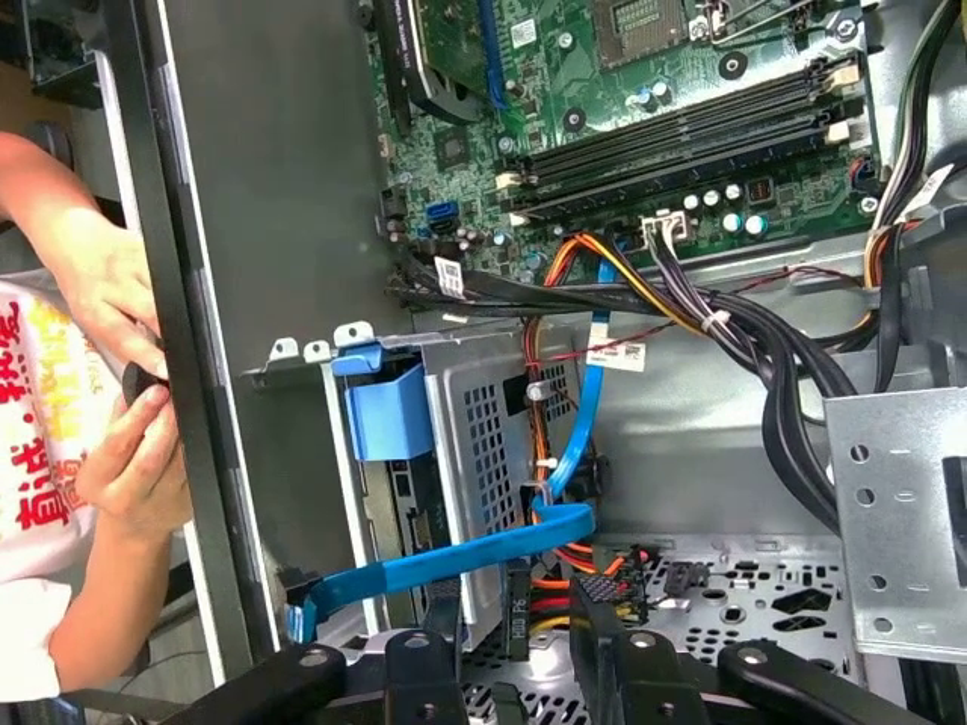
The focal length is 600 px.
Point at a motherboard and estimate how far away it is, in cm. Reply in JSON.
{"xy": [703, 124], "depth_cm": 26.7}
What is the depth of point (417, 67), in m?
0.26
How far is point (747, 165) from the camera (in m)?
0.26
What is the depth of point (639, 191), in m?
0.27
